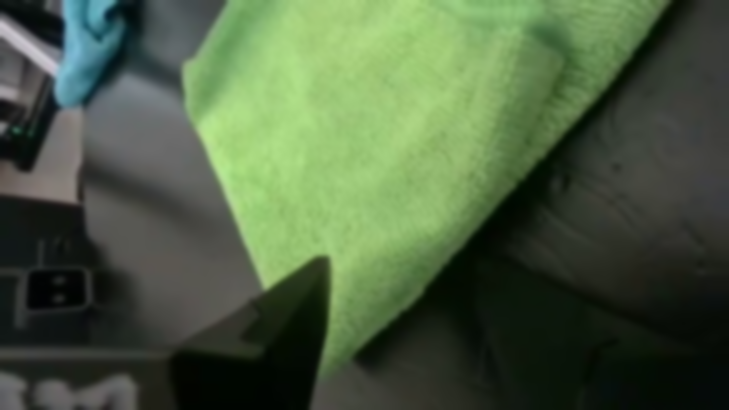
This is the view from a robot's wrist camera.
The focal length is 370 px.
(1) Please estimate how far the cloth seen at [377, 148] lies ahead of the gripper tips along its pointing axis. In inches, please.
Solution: 1.3
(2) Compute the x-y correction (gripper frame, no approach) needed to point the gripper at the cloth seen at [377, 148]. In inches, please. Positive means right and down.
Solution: [-0.3, -1.2]
